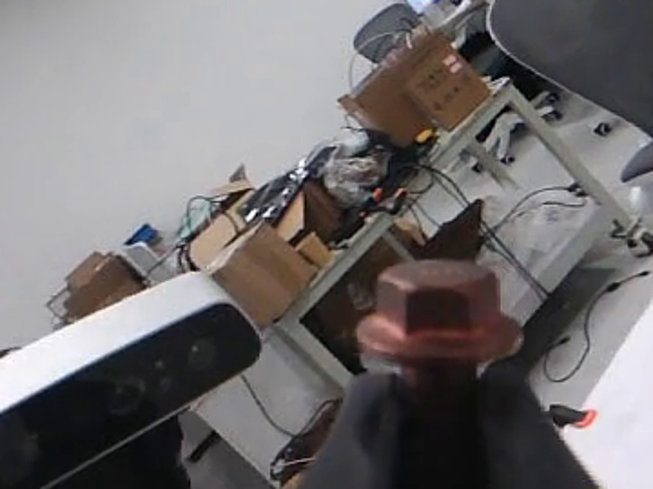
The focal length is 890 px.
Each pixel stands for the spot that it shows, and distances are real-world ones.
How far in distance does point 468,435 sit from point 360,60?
3.256 meters

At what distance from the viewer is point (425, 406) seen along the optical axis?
0.339 feet

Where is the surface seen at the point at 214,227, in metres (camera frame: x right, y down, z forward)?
(-0.325, -0.053, 2.678)

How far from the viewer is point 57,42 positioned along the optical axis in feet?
10.194

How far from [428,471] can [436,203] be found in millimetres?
2627

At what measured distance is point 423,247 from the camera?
97.34 inches

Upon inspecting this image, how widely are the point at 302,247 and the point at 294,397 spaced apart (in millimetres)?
445

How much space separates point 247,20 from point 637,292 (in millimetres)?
1775

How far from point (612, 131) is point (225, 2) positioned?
1436mm

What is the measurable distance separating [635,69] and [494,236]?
1061 millimetres

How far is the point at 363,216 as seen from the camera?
224.0 cm

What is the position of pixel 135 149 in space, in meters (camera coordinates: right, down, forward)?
(-0.660, -0.335, 3.180)

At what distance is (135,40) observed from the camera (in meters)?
3.149

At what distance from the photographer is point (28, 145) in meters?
3.119

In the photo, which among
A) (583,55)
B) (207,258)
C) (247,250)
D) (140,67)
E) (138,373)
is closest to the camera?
(138,373)

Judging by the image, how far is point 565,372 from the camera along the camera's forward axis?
82.60 inches

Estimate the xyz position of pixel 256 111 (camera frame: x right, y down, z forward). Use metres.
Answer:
(-0.252, -0.483, 3.234)

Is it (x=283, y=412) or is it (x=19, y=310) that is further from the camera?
(x=19, y=310)

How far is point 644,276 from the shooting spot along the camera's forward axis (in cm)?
212.2

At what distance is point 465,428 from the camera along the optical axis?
104 millimetres

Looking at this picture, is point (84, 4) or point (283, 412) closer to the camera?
point (283, 412)

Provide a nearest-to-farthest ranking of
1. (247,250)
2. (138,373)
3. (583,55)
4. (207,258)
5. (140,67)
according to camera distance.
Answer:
(138,373) → (583,55) → (247,250) → (207,258) → (140,67)

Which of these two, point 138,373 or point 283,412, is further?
point 283,412
